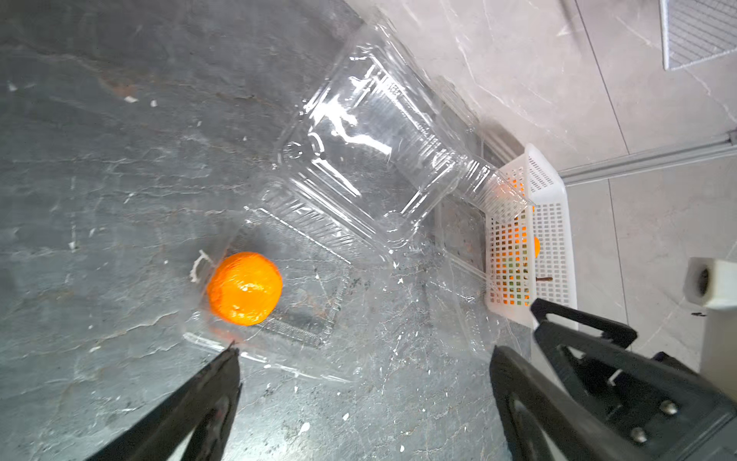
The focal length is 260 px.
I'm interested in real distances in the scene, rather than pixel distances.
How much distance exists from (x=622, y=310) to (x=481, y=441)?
1.462ft

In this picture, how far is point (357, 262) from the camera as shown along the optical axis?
332 millimetres

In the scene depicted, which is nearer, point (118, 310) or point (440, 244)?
point (118, 310)

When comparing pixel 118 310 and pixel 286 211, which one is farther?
pixel 286 211

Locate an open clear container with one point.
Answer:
(359, 159)

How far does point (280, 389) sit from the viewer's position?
25.2 centimetres

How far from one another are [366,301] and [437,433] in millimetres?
235

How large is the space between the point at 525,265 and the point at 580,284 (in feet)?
1.120

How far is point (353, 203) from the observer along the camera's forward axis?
13.37 inches

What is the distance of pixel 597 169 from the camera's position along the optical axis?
2.238ft

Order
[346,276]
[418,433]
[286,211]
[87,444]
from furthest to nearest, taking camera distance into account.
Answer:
[418,433] > [346,276] > [286,211] > [87,444]

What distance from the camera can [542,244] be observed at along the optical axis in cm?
64.4

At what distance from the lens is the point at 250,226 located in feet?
0.830

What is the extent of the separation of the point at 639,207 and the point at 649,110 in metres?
0.226

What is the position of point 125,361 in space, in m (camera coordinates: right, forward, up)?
(-0.175, 0.186, -0.095)

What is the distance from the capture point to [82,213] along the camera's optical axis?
0.595ft

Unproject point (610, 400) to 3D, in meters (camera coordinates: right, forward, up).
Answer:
(0.141, 0.150, -0.098)

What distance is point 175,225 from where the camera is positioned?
8.47 inches
